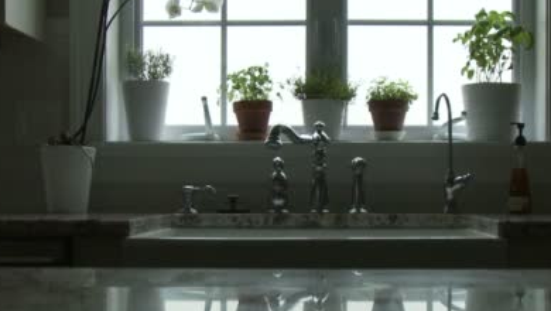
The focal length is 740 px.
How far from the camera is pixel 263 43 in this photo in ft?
8.43

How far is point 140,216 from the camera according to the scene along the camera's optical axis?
192 centimetres

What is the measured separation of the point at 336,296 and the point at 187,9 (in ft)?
6.42

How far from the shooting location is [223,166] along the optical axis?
92.0 inches

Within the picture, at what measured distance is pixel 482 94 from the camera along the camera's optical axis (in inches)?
91.1

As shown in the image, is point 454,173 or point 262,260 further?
point 454,173

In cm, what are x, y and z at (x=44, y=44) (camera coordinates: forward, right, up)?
(240, -73, 35)

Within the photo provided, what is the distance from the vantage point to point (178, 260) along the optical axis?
5.32 ft

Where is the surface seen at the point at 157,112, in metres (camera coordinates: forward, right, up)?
(2.42, -0.38, 0.14)

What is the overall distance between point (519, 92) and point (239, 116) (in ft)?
2.97

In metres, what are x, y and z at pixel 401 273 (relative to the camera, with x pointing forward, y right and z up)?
(0.71, 0.12, -0.11)

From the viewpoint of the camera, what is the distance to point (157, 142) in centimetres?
238

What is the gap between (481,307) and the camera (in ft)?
1.70

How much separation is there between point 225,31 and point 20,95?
70 centimetres

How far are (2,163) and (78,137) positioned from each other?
273 millimetres

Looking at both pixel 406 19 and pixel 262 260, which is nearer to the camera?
pixel 262 260

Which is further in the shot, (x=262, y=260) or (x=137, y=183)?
(x=137, y=183)

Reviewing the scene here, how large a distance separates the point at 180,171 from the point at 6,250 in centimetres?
70

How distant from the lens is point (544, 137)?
2.32m

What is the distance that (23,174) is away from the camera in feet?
7.88

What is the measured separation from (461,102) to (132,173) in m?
1.11
